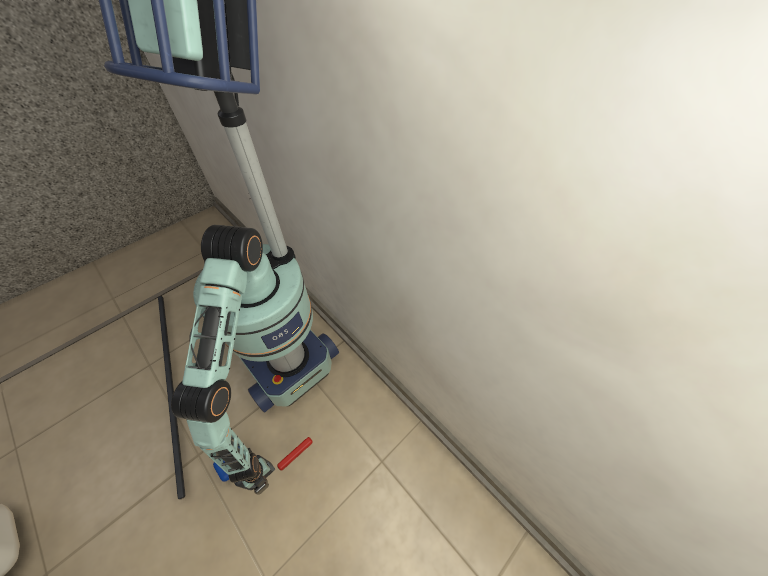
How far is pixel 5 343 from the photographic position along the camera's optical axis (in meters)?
1.819

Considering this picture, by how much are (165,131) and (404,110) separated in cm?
209.4

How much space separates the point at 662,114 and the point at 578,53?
0.392 ft

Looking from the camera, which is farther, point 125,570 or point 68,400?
point 68,400

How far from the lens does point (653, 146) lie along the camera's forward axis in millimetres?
383

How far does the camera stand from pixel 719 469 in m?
0.557

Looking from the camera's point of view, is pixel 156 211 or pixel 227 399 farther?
pixel 156 211

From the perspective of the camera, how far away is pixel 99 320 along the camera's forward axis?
1916mm

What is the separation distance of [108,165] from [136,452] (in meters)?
1.639

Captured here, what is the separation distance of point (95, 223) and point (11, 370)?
0.930 meters

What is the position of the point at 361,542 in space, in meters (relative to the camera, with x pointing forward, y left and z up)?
(1.310, 0.091, -1.029)

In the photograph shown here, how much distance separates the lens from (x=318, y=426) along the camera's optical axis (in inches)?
61.98

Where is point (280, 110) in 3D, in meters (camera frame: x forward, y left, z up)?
(0.998, 0.319, 0.547)

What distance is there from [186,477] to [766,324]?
6.168ft

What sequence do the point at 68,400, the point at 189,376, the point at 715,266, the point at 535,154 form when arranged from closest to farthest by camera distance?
the point at 715,266 < the point at 535,154 < the point at 189,376 < the point at 68,400

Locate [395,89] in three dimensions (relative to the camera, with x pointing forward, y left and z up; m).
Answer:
(0.622, -0.022, 0.381)

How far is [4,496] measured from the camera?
1389 millimetres

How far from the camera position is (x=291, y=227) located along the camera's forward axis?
154.6cm

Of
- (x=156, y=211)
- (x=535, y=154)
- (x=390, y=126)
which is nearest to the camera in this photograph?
(x=535, y=154)

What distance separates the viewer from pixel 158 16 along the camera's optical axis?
0.491 metres

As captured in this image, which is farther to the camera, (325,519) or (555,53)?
(325,519)

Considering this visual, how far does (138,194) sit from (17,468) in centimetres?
158.6

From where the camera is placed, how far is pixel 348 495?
1.406 meters
